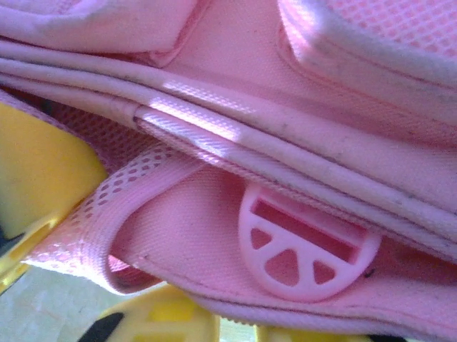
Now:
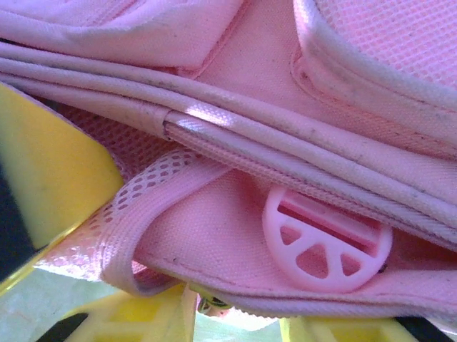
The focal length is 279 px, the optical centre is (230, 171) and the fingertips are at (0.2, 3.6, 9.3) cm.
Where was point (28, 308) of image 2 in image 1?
[55, 306]
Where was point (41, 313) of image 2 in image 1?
[68, 311]
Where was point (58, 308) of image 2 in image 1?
[83, 306]
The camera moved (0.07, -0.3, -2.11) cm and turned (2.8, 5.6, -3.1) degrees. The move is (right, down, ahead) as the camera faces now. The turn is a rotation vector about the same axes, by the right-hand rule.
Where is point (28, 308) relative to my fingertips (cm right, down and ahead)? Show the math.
Match in image 1: (55, 306)
Lens distortion: small
Corrected for the turn = (55, 306) rotated by (-2.8, -5.6, 3.1) degrees = (1, 322)
Parallax in x = 1 - 28 = -27 px
Pixels from centre = 1 - 230 = -229 px
Depth = (focal length * move right - pixels from centre * move ahead) / parallax = (279 * 0.07 - (-229) * (-2.11)) / (-27) = (19.53 - 483.19) / (-27) = -463.66 / (-27) = 17.2 cm
Right of the camera: about -12.6 cm
Down from the camera: about 8.6 cm
From the fingertips = (right, down, depth) - fingertips = (-12.6, 8.6, 17.2) - (0.2, 3.6, 9.3) = (-12.8, 5.0, 7.9) cm
Between the fingers? no
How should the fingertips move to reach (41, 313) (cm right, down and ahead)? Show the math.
Match in image 1: (68, 311)
Lens distortion: small
Corrected for the turn = (68, 311) rotated by (-2.8, -5.6, 3.1) degrees = (15, 328)
Parallax in x = 15 - 41 = -26 px
Pixels from centre = 15 - 230 = -215 px
Depth = (focal length * move right - pixels from centre * move ahead) / parallax = (279 * 0.07 - (-215) * (-2.11)) / (-26) = (19.53 - 453.65) / (-26) = -434.12 / (-26) = 16.7 cm
Right of the camera: about -11.5 cm
Down from the camera: about 8.6 cm
From the fingertips = (right, down, depth) - fingertips = (-11.5, 8.6, 16.7) - (0.2, 3.6, 9.3) = (-11.7, 5.0, 7.4) cm
Between the fingers? no
